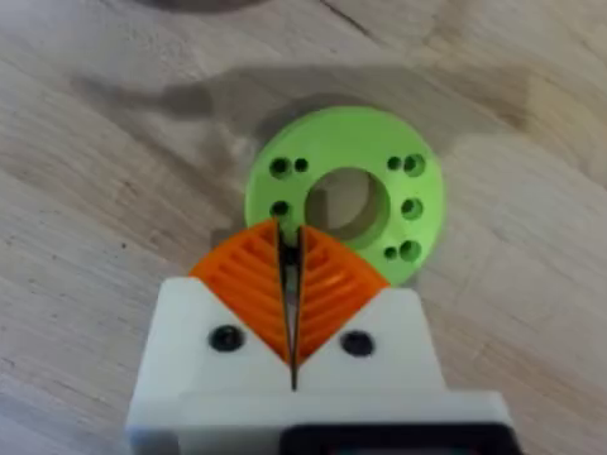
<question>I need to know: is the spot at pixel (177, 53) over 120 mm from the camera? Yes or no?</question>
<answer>Yes</answer>
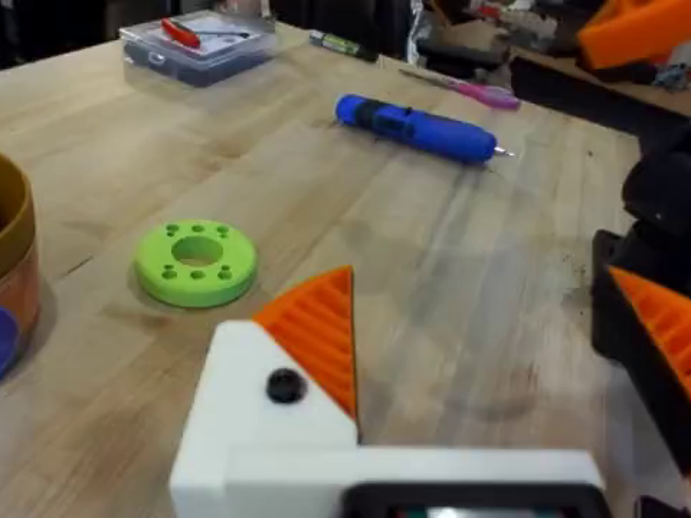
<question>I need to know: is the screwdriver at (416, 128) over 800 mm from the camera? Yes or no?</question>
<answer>No</answer>
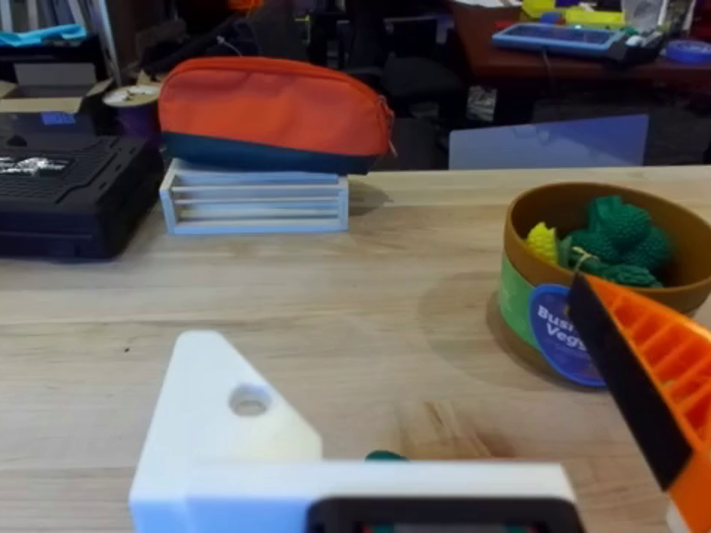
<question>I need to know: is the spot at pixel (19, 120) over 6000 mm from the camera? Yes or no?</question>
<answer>No</answer>
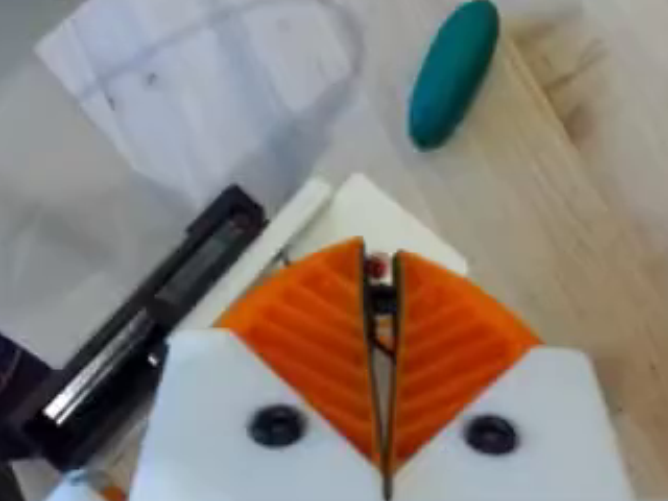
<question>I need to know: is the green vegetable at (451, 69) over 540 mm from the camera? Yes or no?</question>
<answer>No</answer>
